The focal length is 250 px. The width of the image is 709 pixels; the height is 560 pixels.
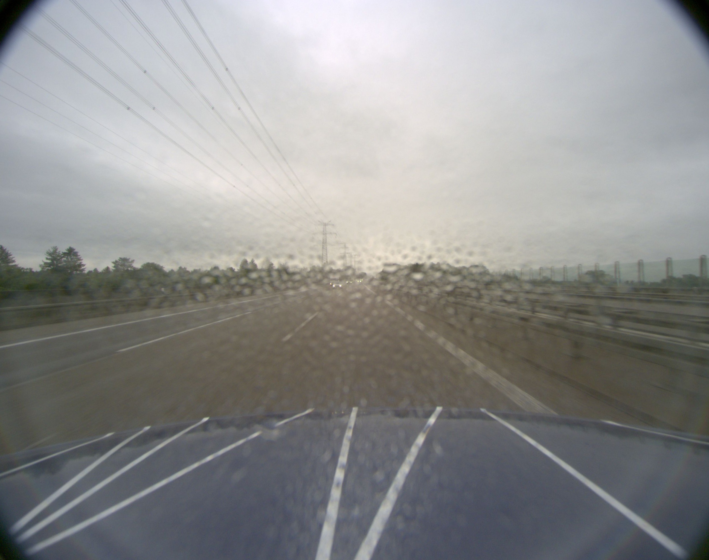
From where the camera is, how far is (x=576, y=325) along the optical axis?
8.67 meters

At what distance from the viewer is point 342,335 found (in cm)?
752

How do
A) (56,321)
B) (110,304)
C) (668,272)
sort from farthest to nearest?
(668,272)
(110,304)
(56,321)

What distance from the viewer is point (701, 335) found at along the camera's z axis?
4247 mm

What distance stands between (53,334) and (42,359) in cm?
457

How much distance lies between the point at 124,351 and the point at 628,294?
33.9 m

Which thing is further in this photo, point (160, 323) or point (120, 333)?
point (160, 323)

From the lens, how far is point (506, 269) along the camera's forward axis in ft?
139

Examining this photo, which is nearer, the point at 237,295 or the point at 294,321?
the point at 294,321

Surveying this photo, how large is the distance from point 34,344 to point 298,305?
11.4 meters

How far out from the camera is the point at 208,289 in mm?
25620

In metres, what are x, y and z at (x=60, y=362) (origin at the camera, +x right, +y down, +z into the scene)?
(-6.62, 1.78, 5.58)

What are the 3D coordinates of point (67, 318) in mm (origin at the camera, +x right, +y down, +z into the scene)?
(-14149, 1760, 12225)

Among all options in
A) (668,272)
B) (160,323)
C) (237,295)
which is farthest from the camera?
(237,295)

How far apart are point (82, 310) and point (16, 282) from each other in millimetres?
112721

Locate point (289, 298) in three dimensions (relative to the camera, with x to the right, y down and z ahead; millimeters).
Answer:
(-6649, 1518, 24790)

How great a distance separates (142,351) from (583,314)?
11396 mm

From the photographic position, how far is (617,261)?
24.4 meters

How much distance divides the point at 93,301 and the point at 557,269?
4469 cm

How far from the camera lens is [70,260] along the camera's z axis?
79797 millimetres

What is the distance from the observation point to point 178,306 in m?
18.7

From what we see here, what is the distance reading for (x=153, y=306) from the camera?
57.1 feet

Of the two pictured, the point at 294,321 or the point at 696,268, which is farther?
the point at 696,268
